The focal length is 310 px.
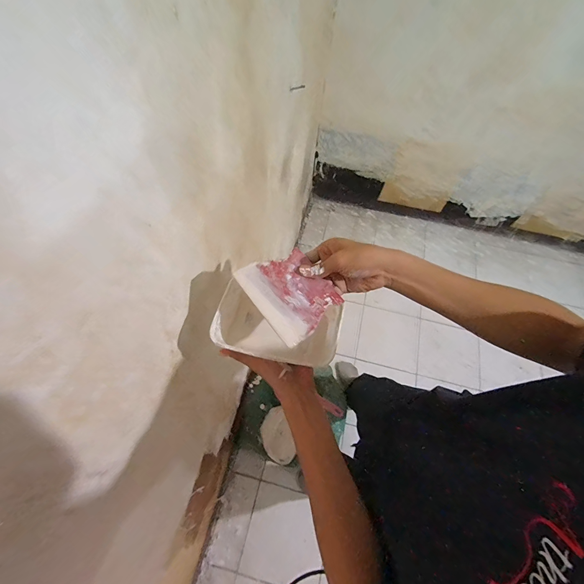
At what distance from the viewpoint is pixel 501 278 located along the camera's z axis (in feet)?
6.042

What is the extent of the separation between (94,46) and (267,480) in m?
1.387

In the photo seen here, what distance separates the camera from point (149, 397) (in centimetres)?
41.6

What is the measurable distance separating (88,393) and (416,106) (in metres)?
1.590

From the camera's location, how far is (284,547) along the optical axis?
1.163 meters

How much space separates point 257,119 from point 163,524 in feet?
2.686

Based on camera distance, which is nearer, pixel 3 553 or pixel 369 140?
pixel 3 553

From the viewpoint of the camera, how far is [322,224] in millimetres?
1882

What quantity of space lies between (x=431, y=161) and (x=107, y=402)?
5.690 ft

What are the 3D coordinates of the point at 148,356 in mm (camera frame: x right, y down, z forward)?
(-181, 81, 392)

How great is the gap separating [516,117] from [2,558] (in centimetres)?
184.2

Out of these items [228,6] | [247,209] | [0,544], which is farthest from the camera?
[247,209]

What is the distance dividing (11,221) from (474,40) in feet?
4.818

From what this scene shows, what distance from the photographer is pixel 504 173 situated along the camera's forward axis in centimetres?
156.7

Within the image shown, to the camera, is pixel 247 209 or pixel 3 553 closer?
pixel 3 553

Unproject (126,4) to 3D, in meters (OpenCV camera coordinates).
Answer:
(-0.124, -0.217, 0.233)

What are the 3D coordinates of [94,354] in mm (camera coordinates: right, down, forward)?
(-183, 59, 288)

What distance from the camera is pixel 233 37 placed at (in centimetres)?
41.9

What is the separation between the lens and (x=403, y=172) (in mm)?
1672

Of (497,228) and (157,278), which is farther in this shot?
(497,228)

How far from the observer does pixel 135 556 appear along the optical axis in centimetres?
53.7

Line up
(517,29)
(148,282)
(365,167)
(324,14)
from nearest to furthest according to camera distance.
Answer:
(148,282)
(517,29)
(324,14)
(365,167)

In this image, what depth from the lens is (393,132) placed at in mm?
1492
